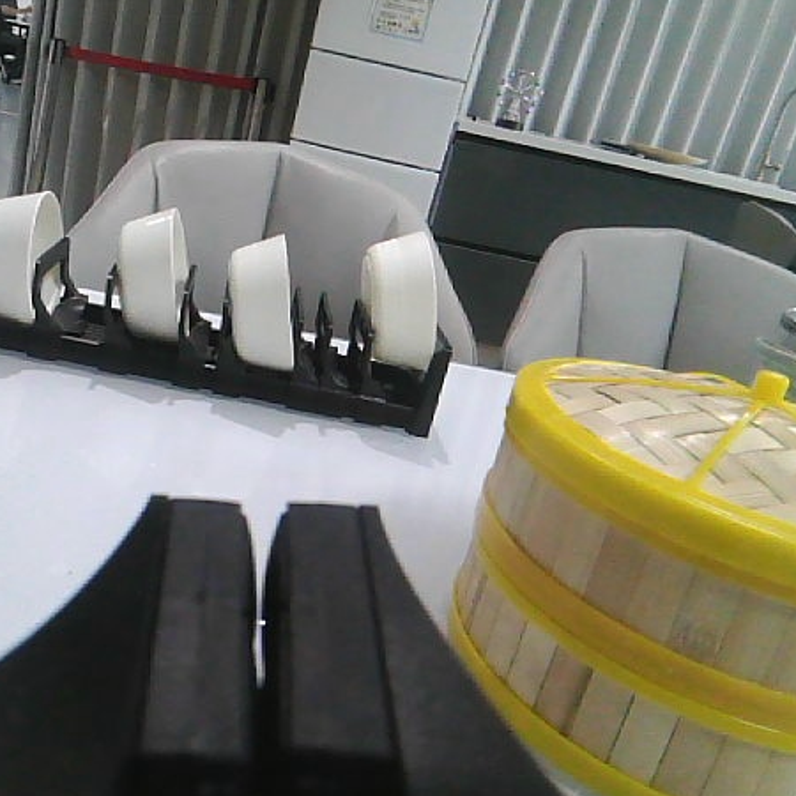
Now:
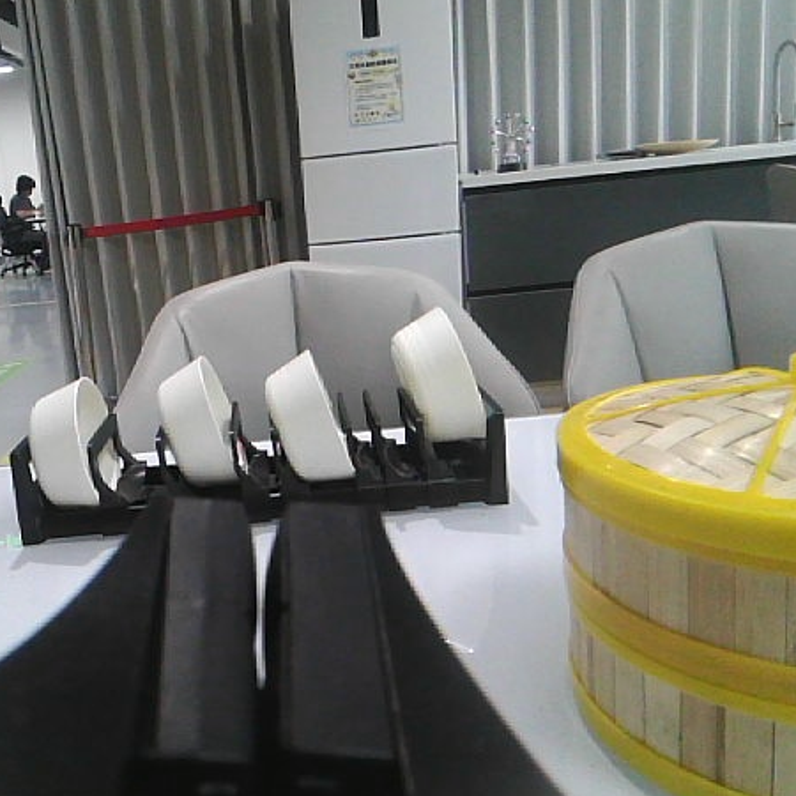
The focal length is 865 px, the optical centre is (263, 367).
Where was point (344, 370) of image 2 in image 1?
[306, 267]
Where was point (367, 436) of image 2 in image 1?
[311, 337]
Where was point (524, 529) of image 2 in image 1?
[435, 464]
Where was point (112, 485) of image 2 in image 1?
[49, 309]
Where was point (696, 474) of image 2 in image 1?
[641, 454]
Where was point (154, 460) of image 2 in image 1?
[98, 298]
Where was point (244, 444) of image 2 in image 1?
[191, 310]
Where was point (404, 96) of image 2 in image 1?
[430, 17]
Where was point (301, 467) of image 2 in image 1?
[243, 348]
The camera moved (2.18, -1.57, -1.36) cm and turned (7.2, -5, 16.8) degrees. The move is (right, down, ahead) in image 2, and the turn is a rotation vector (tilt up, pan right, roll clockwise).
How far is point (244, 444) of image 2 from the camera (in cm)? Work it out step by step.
In image 1: (191, 310)
Lens distortion: small
Without the rotation = (191, 310) rotated by (-7.2, 5, -16.8) degrees = (268, 430)
Shift in x = 268 − 244 = 24 px
Pixels from centre = 268 − 263 = 5 px
Depth = (focal length × move right − pixels from centre × move ahead) / shift = (865 × 2.18 − 5 × (-1.36)) / 24 = (1885.7 − (-6.8)) / 24 = 1892.5 / 24 = 78.9 cm
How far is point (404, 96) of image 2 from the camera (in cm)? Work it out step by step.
In image 1: (430, 17)
Lens distortion: small
Without the rotation = (430, 17) rotated by (-7.2, 5, -16.8) degrees = (409, 90)
Shift in y = 90 − 96 = -6 px, too small to triangulate
Depth ≈ 332.2 cm
